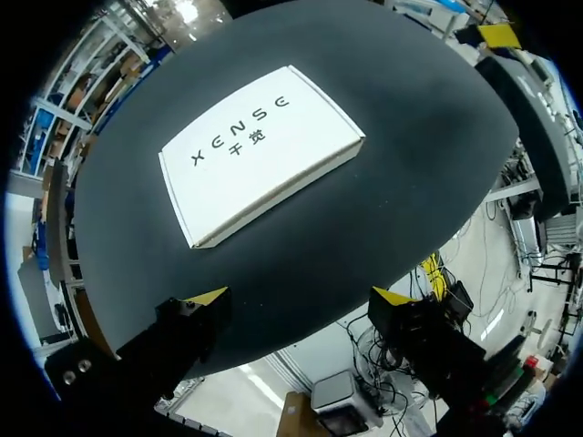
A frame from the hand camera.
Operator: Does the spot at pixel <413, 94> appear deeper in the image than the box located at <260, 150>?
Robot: yes
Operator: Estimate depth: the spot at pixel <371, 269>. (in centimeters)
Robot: 19.1cm
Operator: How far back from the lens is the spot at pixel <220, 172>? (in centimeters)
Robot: 17.2cm
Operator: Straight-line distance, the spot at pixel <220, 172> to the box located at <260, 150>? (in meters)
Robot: 0.044m
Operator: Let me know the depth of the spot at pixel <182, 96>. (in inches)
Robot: 9.6in
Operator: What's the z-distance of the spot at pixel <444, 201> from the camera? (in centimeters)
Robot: 18.8cm
